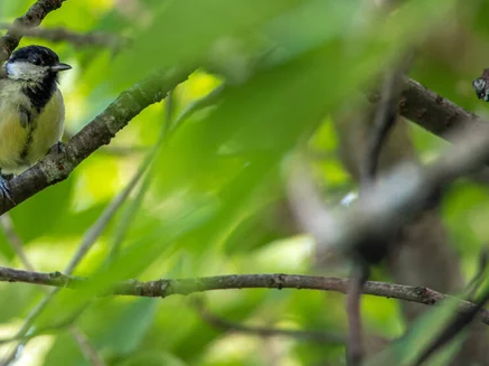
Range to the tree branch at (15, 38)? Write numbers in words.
Seven hundred eighty-three millimetres

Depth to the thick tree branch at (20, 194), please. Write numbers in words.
Eight hundred twenty-five millimetres

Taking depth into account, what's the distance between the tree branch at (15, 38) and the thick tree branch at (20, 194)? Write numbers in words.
One hundred ten millimetres

